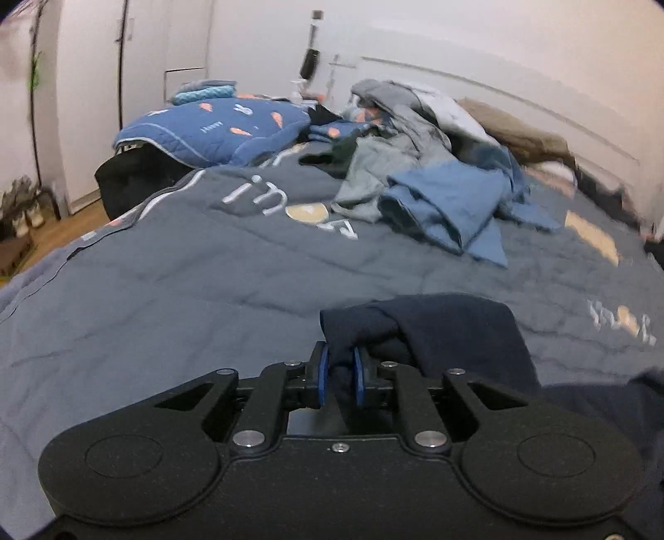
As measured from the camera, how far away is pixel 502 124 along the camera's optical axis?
1.059 metres

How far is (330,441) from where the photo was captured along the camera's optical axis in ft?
0.205

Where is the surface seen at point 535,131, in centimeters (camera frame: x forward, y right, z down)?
(105.8, 84.2, -62.4)

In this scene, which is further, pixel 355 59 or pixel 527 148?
pixel 355 59

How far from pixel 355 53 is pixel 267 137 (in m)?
1.115

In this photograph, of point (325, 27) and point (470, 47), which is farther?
point (325, 27)

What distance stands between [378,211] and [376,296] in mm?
167

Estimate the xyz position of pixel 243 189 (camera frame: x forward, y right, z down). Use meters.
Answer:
(0.428, -0.144, -0.124)

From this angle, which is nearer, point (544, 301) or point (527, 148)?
point (544, 301)

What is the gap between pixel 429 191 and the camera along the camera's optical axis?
16.58 inches

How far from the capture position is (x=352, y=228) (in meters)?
0.409

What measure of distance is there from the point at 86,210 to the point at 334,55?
1627 mm

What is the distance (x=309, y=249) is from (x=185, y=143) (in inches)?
18.53

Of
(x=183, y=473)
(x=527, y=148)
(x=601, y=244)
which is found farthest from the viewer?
(x=527, y=148)

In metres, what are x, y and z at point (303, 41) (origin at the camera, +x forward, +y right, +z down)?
(1.452, -0.227, -1.374)

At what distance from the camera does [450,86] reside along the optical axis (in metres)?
1.311

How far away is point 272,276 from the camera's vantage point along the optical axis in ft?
1.024

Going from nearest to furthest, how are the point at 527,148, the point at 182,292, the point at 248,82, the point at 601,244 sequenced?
the point at 182,292 → the point at 601,244 → the point at 527,148 → the point at 248,82

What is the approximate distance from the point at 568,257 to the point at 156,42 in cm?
212.5

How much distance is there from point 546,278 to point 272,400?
0.464 metres

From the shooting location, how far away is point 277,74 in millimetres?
1610

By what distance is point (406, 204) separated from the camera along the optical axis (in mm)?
399

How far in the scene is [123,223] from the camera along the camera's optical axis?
0.346m
